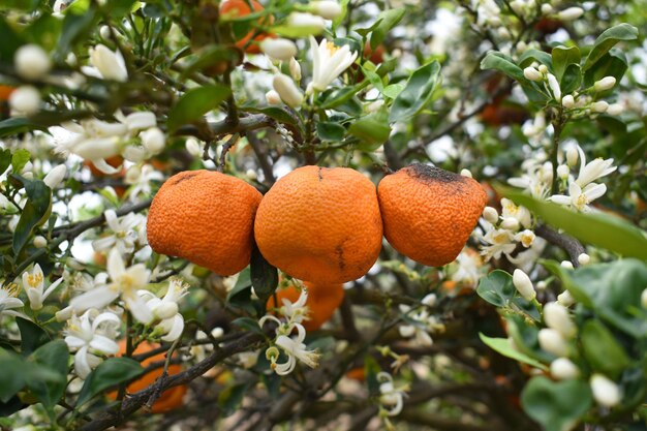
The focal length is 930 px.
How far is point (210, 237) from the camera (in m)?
0.513
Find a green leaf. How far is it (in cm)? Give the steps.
Position in the image: (32, 212)
Opposite edges: (16, 254), (43, 183)
Span in pixels = √((43 − 16)² + (254 − 183)²) = 76 px
Actual span ≈ 4.7 cm
Distance = focal length × actual span / span in pixels = 930 × 4.7 / 76 = 57.5 cm
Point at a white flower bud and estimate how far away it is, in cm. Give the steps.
Position in the image: (98, 148)
Opposite edges: (72, 151), (119, 145)
Span in pixels = √((119 − 72)² + (151 − 145)²) = 47 px
Actual span ≈ 2.3 cm
Distance = focal length × actual span / span in pixels = 930 × 2.3 / 47 = 45.5 cm
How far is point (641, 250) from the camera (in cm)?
43.3
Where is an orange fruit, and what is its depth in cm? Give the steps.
Position in the image: (320, 224)
Opposite edges: (255, 221), (381, 227)
Span in pixels = √((381 − 255)² + (227 − 221)²) = 126 px
Actual span ≈ 6.8 cm
Distance = focal length × actual span / span in pixels = 930 × 6.8 / 126 = 50.2 cm
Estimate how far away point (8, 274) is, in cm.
59.4
